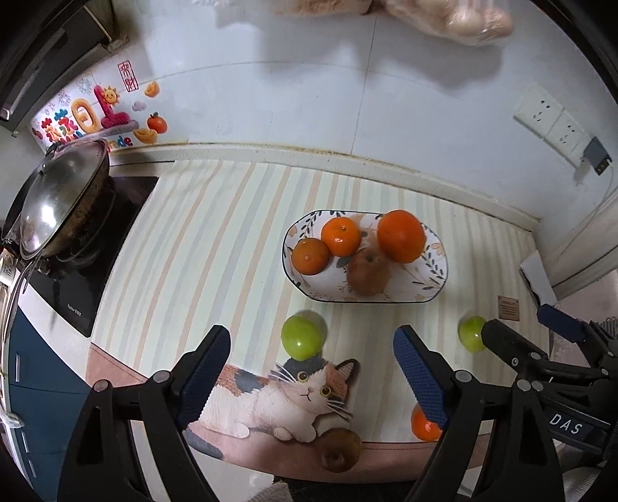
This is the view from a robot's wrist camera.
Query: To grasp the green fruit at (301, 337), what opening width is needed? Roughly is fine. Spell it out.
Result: five centimetres
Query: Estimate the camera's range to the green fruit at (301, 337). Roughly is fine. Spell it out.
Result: twenty-nine centimetres
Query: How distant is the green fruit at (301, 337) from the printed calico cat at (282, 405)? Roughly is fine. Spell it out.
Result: eleven centimetres
